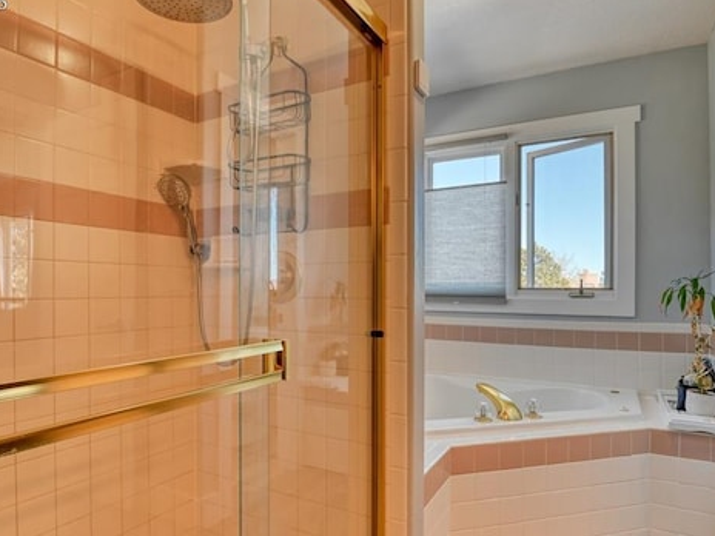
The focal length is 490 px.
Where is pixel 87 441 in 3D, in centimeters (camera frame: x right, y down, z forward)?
(-82, 53, 139)

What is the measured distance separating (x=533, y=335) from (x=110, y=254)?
7.97 ft

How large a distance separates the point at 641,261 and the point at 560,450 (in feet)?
4.45

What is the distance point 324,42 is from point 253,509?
1400 millimetres

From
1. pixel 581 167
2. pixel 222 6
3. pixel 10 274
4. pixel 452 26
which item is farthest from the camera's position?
pixel 581 167

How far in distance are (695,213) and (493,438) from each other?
1.75m

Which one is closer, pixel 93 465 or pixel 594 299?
pixel 93 465

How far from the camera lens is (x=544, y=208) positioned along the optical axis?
3.10 metres

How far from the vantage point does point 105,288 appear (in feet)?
4.89

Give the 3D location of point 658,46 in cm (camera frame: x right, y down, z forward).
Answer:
(158, -117, 279)

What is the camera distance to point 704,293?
2603 mm

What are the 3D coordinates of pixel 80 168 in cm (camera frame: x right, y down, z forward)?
(-84, -30, 142)

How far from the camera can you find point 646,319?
2824 millimetres

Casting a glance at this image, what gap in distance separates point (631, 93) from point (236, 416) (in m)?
2.76

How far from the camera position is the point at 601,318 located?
2.91m

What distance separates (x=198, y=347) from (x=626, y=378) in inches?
94.4

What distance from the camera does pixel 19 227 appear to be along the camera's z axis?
1258 mm

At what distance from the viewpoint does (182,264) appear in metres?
1.69

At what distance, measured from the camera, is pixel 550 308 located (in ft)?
9.90

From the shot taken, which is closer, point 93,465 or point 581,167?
point 93,465

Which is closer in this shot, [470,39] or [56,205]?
[56,205]

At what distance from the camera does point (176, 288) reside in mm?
1658

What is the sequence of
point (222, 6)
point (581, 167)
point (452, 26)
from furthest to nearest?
point (581, 167), point (452, 26), point (222, 6)
